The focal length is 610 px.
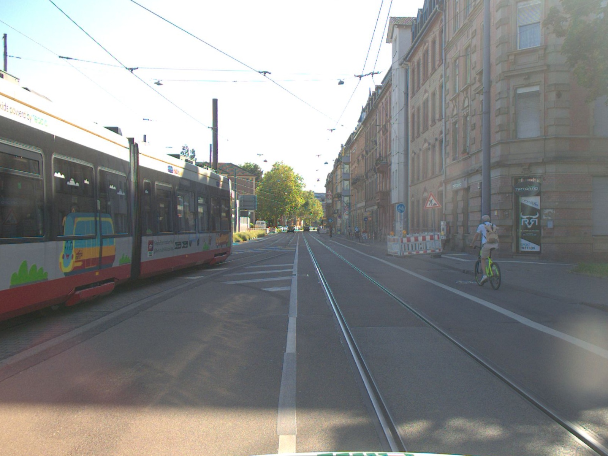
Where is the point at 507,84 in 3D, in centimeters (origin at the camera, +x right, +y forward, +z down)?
(880, 2613, -592)

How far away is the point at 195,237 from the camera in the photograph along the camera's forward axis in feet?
62.6

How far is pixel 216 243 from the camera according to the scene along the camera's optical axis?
2178 centimetres

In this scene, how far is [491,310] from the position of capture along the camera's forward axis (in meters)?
11.4

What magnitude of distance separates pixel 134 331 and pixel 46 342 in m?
1.33

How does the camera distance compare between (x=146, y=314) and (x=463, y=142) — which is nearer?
(x=146, y=314)

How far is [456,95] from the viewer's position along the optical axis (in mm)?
34006

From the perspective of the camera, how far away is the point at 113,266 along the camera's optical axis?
12.3 meters

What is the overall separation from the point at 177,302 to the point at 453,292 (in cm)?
652

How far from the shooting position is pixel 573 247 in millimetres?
24668

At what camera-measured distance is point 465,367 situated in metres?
6.70

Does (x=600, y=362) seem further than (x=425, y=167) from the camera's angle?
No

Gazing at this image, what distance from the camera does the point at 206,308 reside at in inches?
438

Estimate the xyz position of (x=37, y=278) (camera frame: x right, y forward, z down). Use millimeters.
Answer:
(-3785, 8923, 686)

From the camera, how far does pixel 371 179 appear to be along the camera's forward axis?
7571 centimetres

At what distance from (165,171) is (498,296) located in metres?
8.84

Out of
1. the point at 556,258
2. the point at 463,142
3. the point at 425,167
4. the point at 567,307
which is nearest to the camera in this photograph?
the point at 567,307

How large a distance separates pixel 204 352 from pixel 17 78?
492cm

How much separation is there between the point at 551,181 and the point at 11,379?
22.9 meters

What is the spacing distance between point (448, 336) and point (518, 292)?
649cm

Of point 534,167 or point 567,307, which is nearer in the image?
point 567,307

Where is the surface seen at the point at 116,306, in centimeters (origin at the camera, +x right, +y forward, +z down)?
(-342, 1140, 136)

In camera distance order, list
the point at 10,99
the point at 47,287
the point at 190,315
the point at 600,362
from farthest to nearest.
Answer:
the point at 190,315 → the point at 47,287 → the point at 10,99 → the point at 600,362
